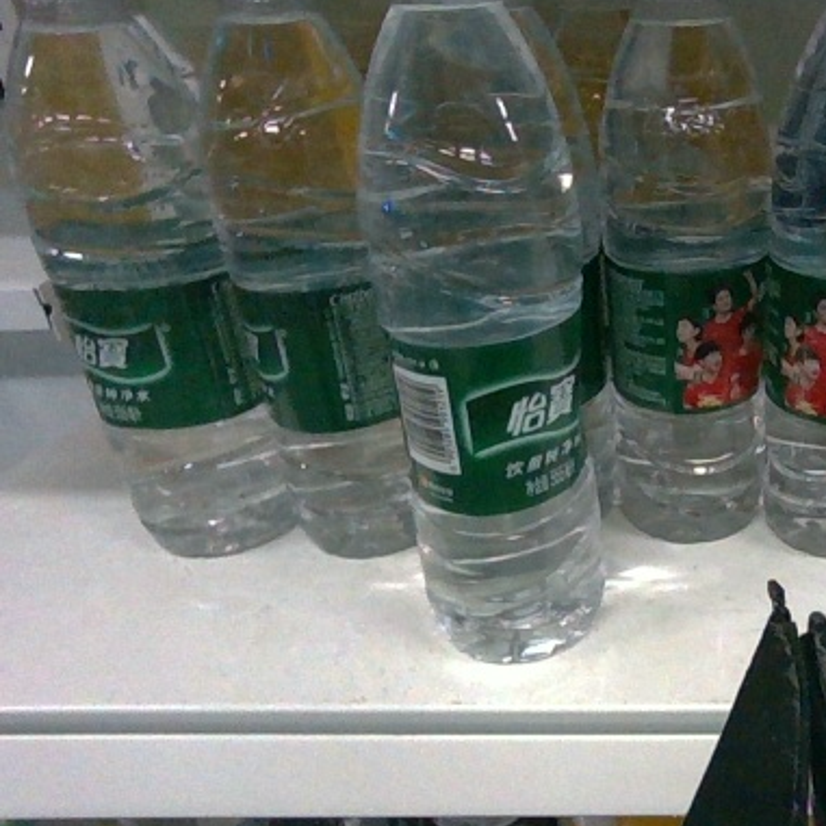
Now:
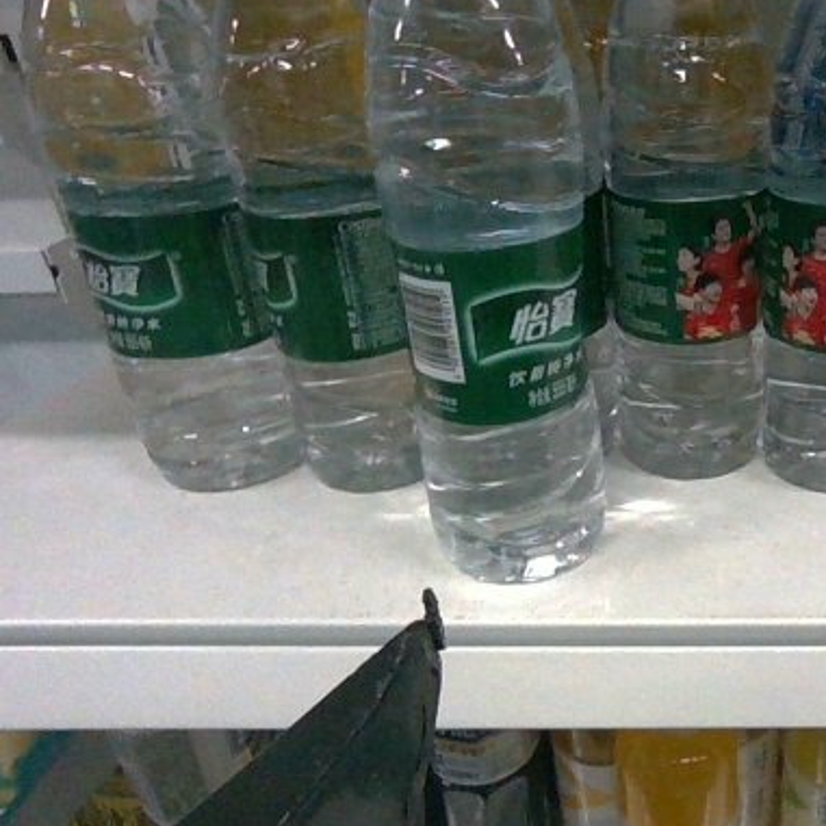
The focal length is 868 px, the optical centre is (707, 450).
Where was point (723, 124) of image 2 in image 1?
[722, 193]
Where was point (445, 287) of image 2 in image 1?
[440, 382]
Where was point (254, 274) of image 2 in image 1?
[245, 342]
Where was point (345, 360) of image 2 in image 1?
[339, 431]
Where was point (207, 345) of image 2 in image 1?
[197, 415]
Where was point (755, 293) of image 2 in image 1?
[756, 360]
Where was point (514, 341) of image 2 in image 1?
[511, 433]
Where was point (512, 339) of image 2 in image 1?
[509, 431]
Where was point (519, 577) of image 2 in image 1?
[516, 657]
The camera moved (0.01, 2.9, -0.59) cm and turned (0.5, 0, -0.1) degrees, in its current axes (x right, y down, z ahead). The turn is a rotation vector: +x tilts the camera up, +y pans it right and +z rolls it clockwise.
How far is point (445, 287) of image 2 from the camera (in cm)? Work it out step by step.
Match in image 1: (440, 382)
Lens distortion: small
Without the rotation = (440, 382) rotated by (-0.5, 0, 0.1) degrees = (440, 389)
Disparity in y = 389 − 287 = 102 px
Pixels from centre = 389 − 450 = -61 px
Depth = (focal length × move down − pixels from centre × move ahead) ÷ disparity = (868 × 2.9 − (-61) × (-0.59)) ÷ 102 = (2517.2 − 35.99) ÷ 102 = 2481.21 ÷ 102 = 24.3 cm
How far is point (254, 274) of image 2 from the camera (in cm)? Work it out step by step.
Match in image 1: (245, 342)
Lens distortion: small
Without the rotation = (245, 342) rotated by (-0.5, 0, 0.1) degrees = (246, 349)
Disparity in y = 349 − 274 = 75 px
Pixels from centre = 349 − 450 = -101 px
Depth = (focal length × move down − pixels from centre × move ahead) ÷ disparity = (868 × 2.9 − (-101) × (-0.59)) ÷ 75 = (2517.2 − 59.59) ÷ 75 = 2457.61 ÷ 75 = 32.8 cm
